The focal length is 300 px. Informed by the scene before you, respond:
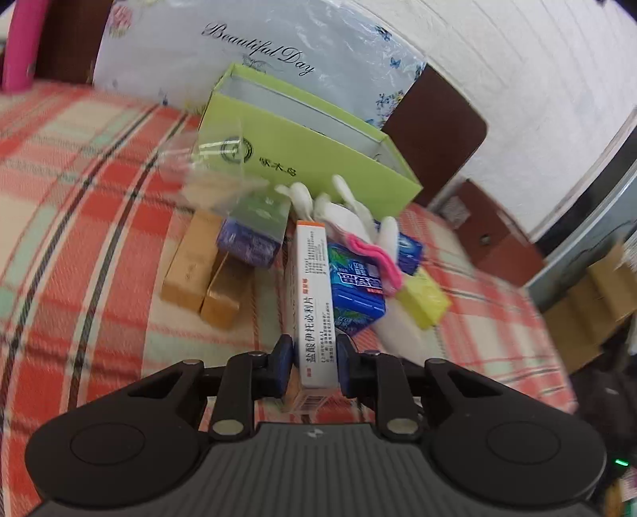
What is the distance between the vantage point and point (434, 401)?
0.08 meters

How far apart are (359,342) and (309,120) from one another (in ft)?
1.12

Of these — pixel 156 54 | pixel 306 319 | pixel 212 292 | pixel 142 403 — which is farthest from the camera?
pixel 156 54

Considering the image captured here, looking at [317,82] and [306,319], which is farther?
[317,82]

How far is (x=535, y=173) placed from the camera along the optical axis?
1.967 ft

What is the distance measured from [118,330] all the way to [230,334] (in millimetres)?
81

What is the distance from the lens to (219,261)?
20.7cm

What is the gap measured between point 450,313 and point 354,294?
0.24m

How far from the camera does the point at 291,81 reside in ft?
1.24

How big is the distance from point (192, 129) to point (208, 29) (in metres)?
0.15

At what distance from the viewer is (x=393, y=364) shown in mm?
94

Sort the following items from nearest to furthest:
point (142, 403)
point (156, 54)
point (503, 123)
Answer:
point (142, 403)
point (156, 54)
point (503, 123)

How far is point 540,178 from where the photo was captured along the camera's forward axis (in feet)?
2.02

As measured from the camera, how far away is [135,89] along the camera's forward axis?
32.8cm

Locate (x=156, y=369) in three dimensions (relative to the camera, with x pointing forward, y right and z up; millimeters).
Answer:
(158, -98, -62)

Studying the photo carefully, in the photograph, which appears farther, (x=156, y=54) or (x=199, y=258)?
(x=156, y=54)

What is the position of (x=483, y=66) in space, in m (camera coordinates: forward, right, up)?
(0.388, 0.316, 0.380)

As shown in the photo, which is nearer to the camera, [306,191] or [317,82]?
[306,191]

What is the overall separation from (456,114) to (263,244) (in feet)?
1.58

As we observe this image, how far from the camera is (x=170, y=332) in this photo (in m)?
0.18

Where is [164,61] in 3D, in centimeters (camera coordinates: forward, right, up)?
(30.7, -21.6, 30.1)

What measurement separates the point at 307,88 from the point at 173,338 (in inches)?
15.43

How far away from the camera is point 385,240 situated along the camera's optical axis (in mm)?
303
